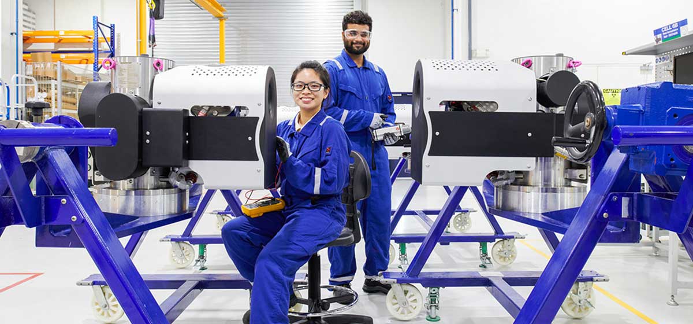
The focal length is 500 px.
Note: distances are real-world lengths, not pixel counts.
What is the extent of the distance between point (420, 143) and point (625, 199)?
2.78 ft

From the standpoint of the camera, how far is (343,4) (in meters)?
10.5

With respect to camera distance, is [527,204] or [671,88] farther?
[527,204]

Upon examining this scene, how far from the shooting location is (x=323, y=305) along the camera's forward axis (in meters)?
2.10

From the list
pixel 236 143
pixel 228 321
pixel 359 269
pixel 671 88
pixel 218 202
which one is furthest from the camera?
pixel 218 202

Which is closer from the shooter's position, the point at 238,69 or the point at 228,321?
the point at 238,69

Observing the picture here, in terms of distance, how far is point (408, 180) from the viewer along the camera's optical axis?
31.8 feet

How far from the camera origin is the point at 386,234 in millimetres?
2877

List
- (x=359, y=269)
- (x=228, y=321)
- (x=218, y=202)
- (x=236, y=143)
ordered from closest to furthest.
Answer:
(x=236, y=143) → (x=228, y=321) → (x=359, y=269) → (x=218, y=202)

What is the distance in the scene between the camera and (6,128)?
1411mm

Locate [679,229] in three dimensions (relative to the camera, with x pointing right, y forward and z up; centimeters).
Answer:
(89, 133, -18)

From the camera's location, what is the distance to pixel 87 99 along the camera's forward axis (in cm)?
231

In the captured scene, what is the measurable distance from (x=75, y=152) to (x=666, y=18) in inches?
390

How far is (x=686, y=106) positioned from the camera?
4.43ft

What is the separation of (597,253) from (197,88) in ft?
11.2

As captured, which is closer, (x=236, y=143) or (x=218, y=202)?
(x=236, y=143)

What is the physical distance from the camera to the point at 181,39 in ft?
35.1

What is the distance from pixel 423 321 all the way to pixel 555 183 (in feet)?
3.06

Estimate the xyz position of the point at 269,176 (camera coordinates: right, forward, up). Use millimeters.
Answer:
(-316, 2064, -58)

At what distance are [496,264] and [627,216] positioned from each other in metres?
2.27

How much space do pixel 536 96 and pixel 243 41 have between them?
931 centimetres

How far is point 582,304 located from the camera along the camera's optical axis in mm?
2443

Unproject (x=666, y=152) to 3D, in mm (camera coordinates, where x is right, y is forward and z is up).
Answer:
(858, 1342, 26)
